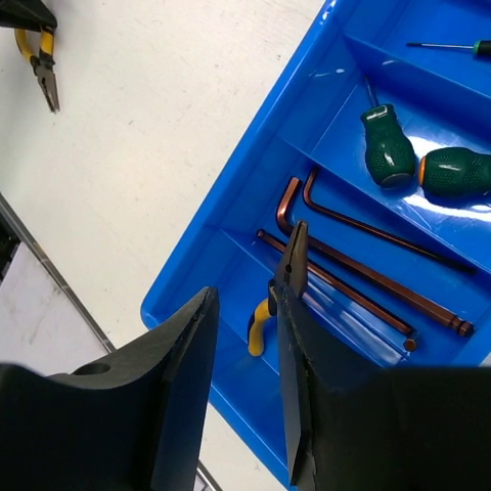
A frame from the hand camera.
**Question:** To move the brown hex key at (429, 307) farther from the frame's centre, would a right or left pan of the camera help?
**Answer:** left

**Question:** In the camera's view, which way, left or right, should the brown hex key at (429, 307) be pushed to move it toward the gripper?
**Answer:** left

